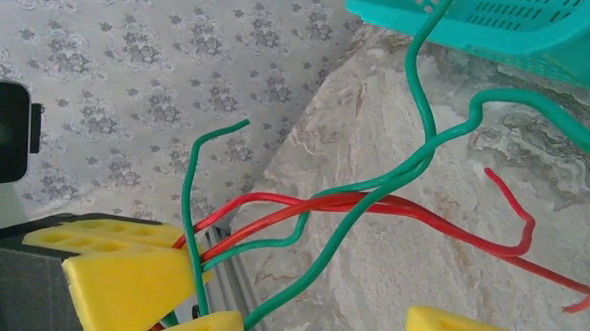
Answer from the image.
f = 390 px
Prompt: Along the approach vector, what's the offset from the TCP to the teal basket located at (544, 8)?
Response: 27.7 cm.

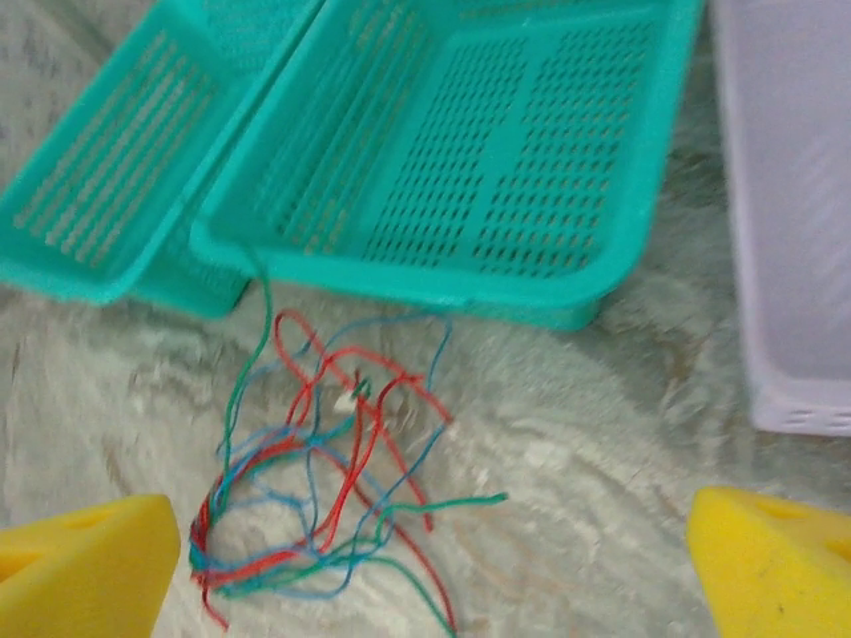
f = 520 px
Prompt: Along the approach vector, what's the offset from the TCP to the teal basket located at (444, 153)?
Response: 36.0 cm.

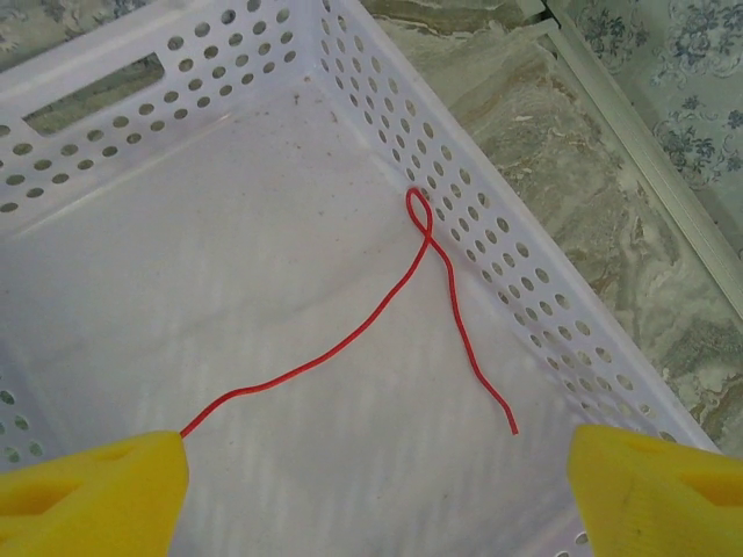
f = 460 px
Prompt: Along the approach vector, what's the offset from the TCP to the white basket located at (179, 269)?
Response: 16.7 cm.

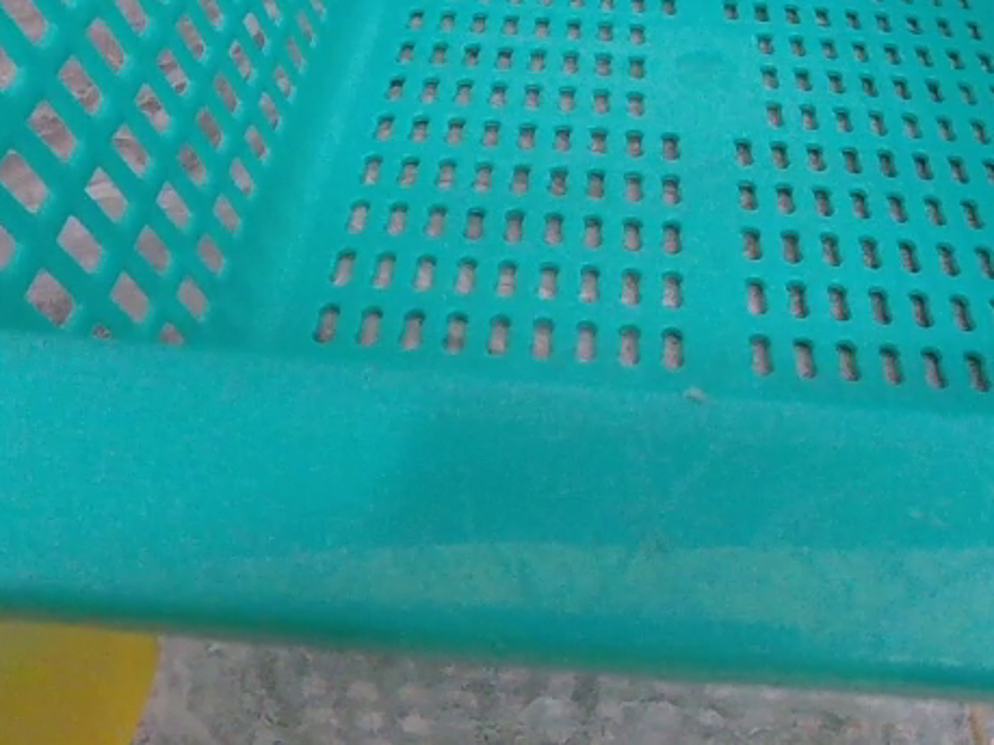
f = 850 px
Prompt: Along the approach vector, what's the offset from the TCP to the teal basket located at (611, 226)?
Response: 11.8 cm.

